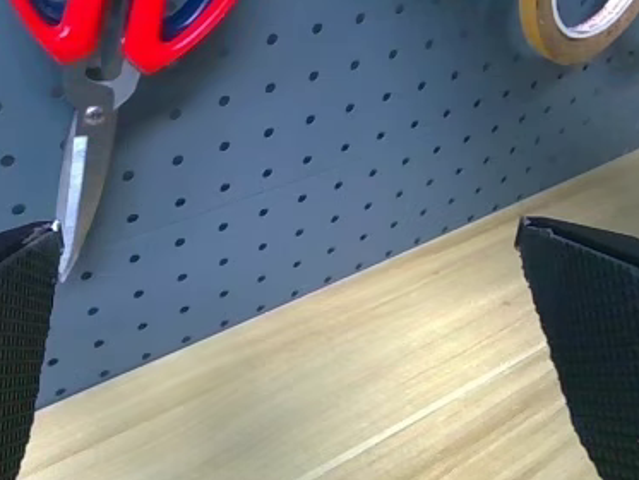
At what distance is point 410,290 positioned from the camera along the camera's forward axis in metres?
0.421

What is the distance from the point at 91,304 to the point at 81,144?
0.110m

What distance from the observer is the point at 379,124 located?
0.367m

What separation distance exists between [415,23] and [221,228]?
5.56 inches

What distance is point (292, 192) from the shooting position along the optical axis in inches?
14.14

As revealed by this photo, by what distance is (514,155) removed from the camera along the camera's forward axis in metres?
0.458

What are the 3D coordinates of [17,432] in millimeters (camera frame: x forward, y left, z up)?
(83, 38, -24)

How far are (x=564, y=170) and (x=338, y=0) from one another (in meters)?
0.269

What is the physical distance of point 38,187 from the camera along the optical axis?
281mm

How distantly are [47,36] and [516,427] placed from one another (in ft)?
0.980

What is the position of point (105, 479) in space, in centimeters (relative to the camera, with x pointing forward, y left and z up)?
(32.3, 10.2, -11.4)

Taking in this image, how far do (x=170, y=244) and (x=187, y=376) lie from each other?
0.258ft

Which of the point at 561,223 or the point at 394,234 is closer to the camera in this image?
the point at 561,223

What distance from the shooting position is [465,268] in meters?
0.440

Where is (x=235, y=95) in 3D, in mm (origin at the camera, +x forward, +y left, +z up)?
(297, 37, 64)

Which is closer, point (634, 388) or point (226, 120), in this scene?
point (634, 388)

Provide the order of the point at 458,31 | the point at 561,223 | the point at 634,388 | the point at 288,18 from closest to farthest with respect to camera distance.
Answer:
the point at 634,388, the point at 561,223, the point at 288,18, the point at 458,31

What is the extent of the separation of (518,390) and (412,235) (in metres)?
0.111

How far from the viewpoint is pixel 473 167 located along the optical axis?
0.442 metres

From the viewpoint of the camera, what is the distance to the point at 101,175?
256 millimetres

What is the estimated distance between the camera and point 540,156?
47.7 cm

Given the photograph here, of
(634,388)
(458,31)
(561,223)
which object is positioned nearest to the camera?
(634,388)

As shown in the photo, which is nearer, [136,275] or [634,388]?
[634,388]
